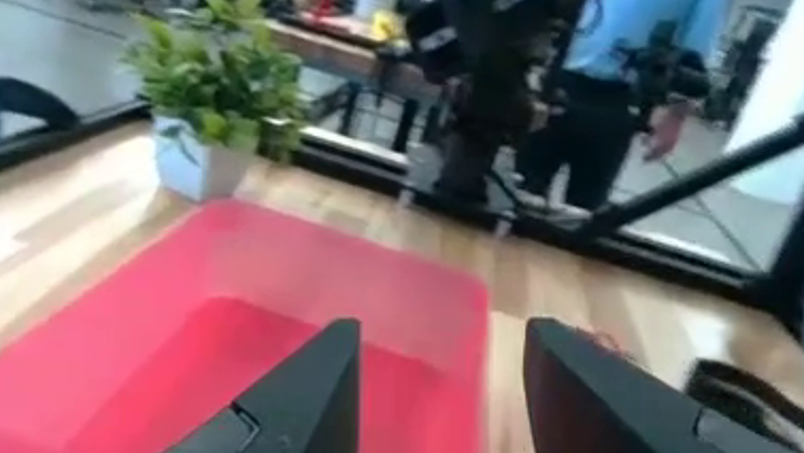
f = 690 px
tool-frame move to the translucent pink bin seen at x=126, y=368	154 mm to the left, 137 mm down and 225 mm forward.
